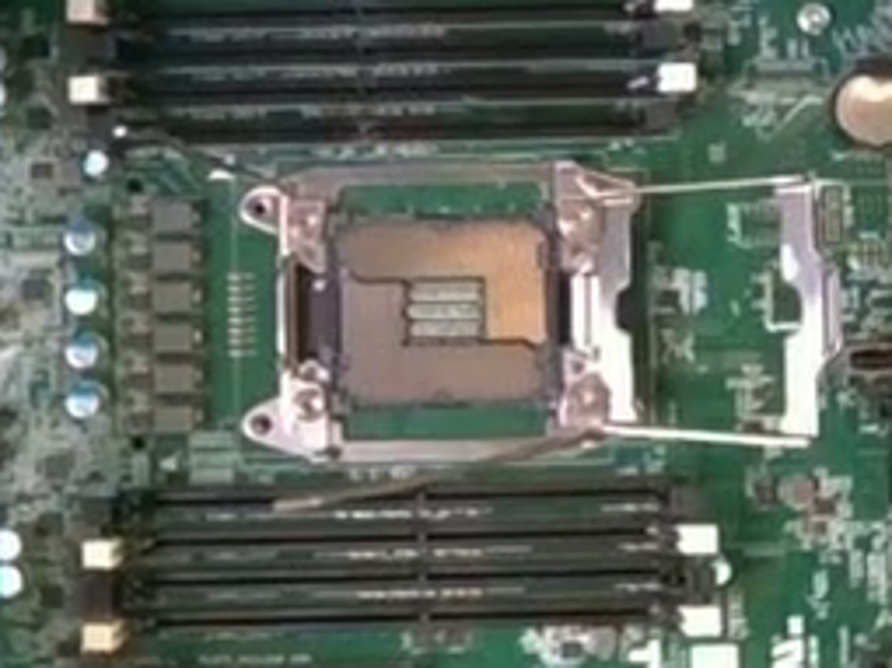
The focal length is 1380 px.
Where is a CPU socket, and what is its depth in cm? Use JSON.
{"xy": [449, 330], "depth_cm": 35.6}
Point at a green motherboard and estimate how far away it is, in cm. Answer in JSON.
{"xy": [232, 267], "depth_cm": 35.7}
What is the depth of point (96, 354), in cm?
35.0
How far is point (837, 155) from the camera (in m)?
0.358
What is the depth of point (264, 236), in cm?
35.8
